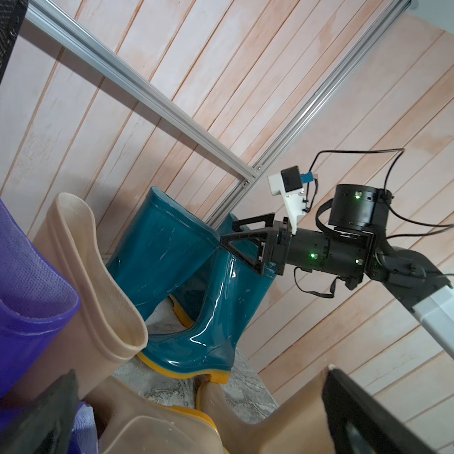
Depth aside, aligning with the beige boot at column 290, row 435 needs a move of 13.4 centimeters right and 33.7 centimeters down.
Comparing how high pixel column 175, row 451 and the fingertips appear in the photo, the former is lower.
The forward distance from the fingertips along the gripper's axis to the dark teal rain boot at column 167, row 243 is 31.6 centimeters.
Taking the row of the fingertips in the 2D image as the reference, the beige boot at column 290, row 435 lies below it.
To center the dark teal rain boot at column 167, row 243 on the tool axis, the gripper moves 5.6 centimeters left and 11.8 centimeters down.
